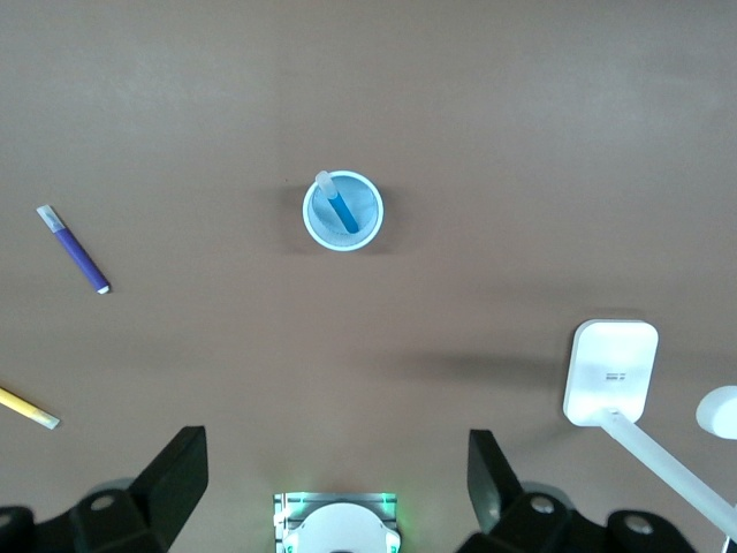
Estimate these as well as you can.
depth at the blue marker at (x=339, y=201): 0.52 m.
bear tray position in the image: Bear tray not found.
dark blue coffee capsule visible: N.
